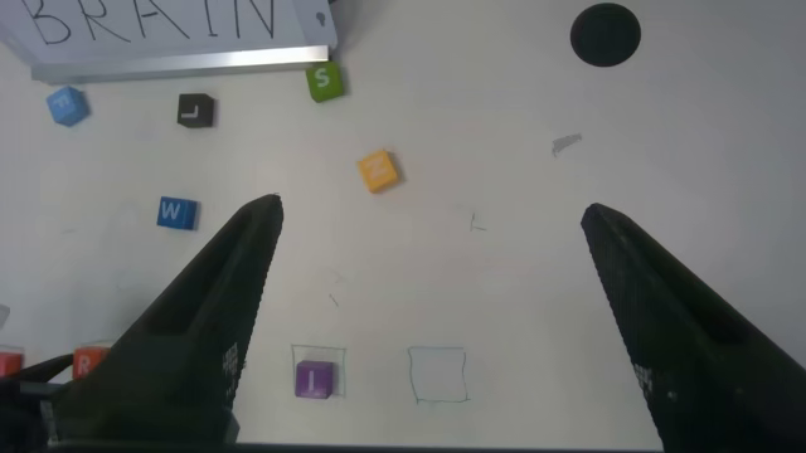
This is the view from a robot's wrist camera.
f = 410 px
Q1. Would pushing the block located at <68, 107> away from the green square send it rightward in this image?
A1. No

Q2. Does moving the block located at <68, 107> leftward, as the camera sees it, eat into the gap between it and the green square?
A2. No

